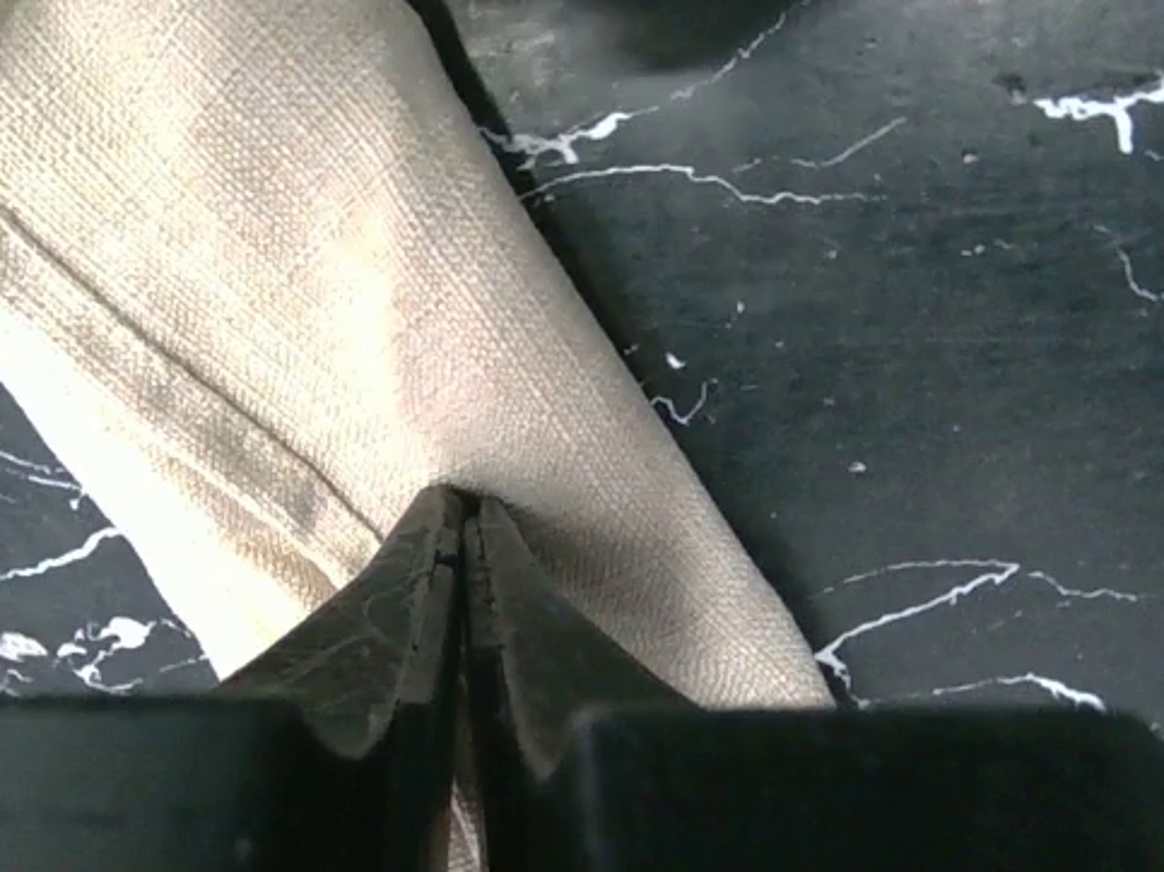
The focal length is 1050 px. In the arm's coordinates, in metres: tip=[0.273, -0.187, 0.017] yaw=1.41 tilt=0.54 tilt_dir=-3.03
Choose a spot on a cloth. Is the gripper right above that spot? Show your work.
Cloth: pixel (46, 20)
Spot straight below the gripper: (468, 489)
Offset right in the image ≈ -0.052 m
Offset up in the image ≈ 0.066 m
Image right, in the arm's axes = (cos(yaw), sin(yaw)) = (cos(1.41), sin(1.41)) = (0.160, 0.987)
Image up, in the arm's axes = (-sin(yaw), cos(yaw)) = (-0.987, 0.160)
Move = offset right × image right + offset up × image up = -0.052 × (0.160, 0.987) + 0.066 × (-0.987, 0.160) = (-0.073, -0.041) m
Target = tip + move = (0.273, -0.187) + (-0.073, -0.041) = (0.200, -0.228) m
Length of the move = √((-0.073)² + (-0.041)²) = 0.084 m
Lined up (within 0.02 m)? 0.084 ≥ 0.02, so no
